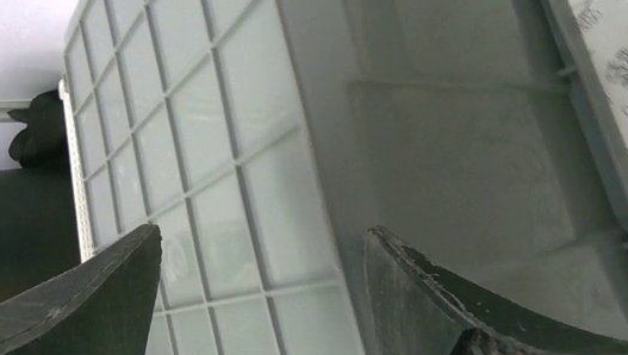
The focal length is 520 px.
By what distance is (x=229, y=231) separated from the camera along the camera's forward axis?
0.656 ft

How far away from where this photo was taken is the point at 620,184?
23.9 cm

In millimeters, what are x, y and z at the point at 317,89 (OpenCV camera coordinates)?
(1, -28, 163)

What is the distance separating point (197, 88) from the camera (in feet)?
0.678

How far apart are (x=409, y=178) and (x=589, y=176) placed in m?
0.108

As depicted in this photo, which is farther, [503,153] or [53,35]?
[53,35]

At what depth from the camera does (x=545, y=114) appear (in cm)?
22.9

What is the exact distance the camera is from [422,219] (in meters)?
0.176

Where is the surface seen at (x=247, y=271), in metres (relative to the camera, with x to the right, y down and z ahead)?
(-0.026, 0.035, 0.193)

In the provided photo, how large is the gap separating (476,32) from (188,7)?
11.6cm

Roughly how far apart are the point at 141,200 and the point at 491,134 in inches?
6.74

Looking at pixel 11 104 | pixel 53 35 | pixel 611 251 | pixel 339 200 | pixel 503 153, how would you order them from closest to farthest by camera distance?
pixel 339 200 → pixel 503 153 → pixel 611 251 → pixel 53 35 → pixel 11 104

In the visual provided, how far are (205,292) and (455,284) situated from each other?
0.145 meters

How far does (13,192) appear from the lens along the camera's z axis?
62.5 cm

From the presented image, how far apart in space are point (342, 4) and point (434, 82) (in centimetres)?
4.5

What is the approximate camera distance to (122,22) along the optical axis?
257 millimetres

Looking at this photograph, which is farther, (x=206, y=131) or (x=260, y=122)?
(x=206, y=131)

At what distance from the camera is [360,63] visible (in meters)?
0.175

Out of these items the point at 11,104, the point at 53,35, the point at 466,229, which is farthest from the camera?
the point at 11,104

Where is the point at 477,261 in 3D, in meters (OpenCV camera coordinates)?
(0.057, 0.030, 0.188)

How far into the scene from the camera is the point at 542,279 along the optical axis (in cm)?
20.7

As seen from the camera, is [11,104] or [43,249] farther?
[11,104]

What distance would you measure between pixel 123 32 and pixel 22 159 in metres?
0.572
